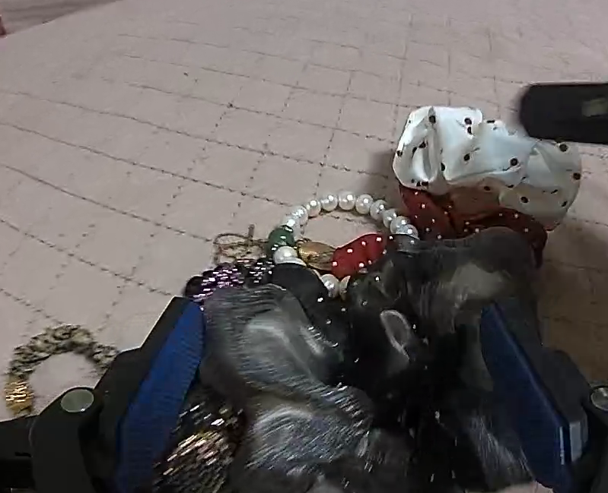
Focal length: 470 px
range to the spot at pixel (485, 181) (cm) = 17.6
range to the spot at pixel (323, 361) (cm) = 12.0
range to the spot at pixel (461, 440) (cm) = 11.4
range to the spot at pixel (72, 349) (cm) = 17.8
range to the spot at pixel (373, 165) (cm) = 24.8
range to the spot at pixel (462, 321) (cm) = 11.6
